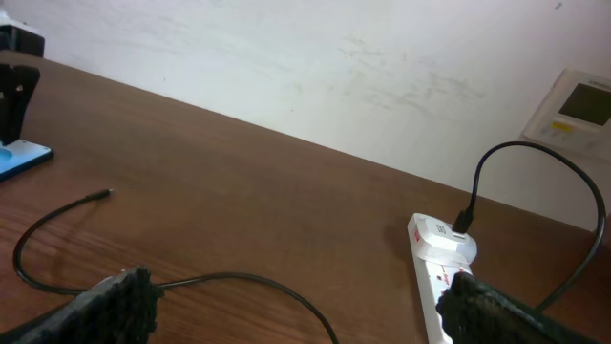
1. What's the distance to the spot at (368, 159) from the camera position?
25.0 inches
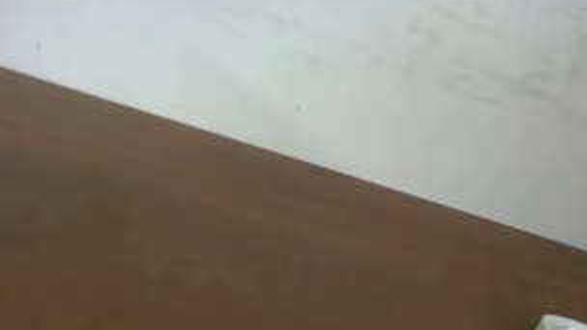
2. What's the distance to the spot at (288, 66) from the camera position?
24.0 inches
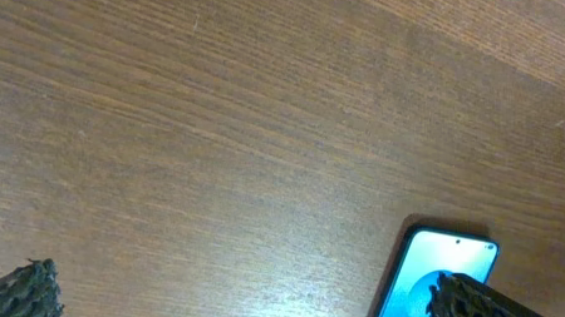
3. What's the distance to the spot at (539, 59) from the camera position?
11.1 inches
